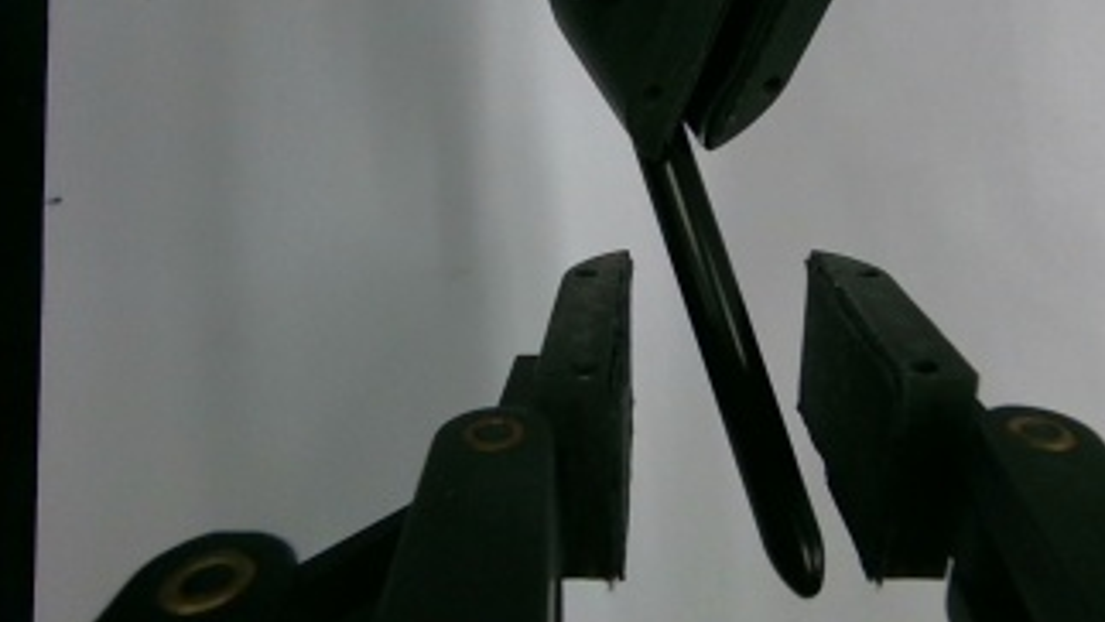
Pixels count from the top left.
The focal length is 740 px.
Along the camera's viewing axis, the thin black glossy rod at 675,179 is 10 cm out.
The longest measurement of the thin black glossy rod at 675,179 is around 6 cm.
